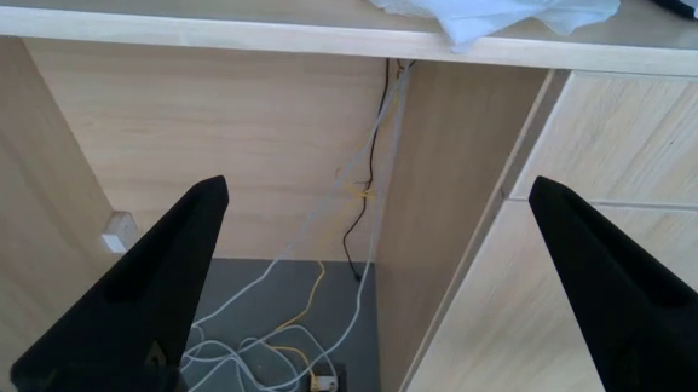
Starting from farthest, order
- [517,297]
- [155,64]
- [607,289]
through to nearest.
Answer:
1. [155,64]
2. [517,297]
3. [607,289]

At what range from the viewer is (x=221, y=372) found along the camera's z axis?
3.452ft

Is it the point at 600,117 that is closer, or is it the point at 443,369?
the point at 600,117

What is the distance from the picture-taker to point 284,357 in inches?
42.40

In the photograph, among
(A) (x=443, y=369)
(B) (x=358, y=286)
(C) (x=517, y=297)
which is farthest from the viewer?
(B) (x=358, y=286)

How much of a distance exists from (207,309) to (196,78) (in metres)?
0.66

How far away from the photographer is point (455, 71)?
1.744 ft

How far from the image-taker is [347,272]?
1241 mm

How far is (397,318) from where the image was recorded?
0.86 metres

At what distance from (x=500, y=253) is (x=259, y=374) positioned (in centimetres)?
83.8

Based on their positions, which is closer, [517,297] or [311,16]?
[311,16]

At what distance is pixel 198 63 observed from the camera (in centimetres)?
81.2

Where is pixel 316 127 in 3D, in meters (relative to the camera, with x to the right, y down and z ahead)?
(-0.070, -0.150, 0.917)

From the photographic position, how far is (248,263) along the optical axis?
1256mm

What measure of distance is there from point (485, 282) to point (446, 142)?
19.4 centimetres

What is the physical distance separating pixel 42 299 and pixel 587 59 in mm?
1036

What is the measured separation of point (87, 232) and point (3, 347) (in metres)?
0.29

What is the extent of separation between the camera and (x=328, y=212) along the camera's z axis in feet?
3.65

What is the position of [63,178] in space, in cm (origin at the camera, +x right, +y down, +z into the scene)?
(-61.8, -3.8, 89.9)

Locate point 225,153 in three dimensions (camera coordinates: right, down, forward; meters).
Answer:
(-0.288, -0.099, 0.972)

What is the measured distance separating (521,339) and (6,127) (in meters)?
0.94

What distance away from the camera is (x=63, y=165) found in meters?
0.90

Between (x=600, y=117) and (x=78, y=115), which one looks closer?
(x=600, y=117)
